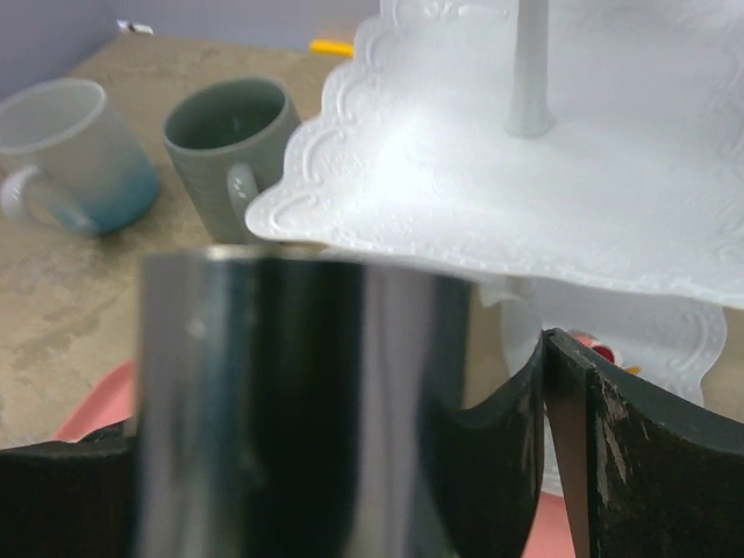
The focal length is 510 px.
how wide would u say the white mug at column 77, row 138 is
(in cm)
9.4
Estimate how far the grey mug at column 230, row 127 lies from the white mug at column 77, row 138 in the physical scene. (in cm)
10.2
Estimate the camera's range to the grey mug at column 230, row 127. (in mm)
393
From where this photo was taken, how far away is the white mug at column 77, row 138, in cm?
34.3
